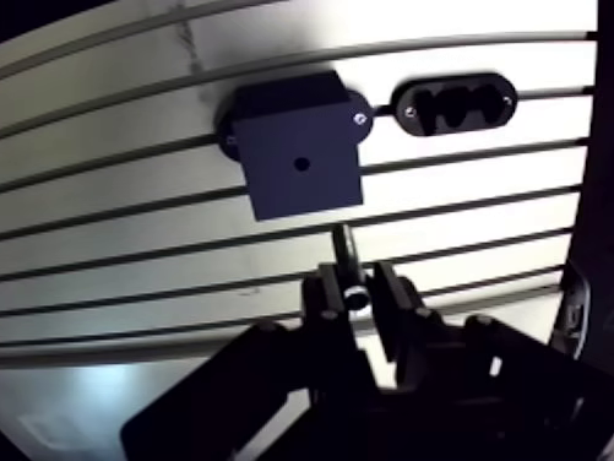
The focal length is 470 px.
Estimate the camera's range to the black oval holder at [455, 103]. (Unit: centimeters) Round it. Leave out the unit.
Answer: 32
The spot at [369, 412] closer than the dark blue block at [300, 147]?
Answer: Yes
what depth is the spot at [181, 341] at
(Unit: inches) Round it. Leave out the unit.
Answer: 19
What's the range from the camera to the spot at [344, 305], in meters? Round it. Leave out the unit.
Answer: 0.15
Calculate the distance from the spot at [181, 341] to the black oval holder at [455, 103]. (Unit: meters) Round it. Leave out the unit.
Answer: 0.36
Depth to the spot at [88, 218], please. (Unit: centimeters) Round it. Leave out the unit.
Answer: 39
